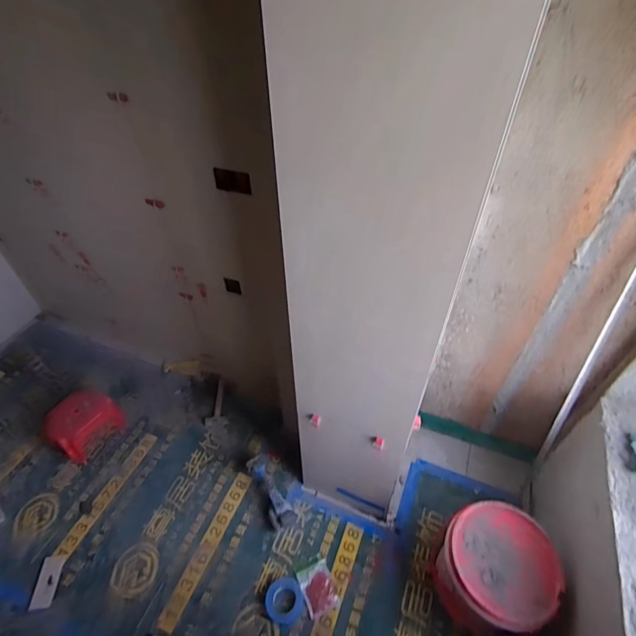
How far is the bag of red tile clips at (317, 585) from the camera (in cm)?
133.8
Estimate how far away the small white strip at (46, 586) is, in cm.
132.2
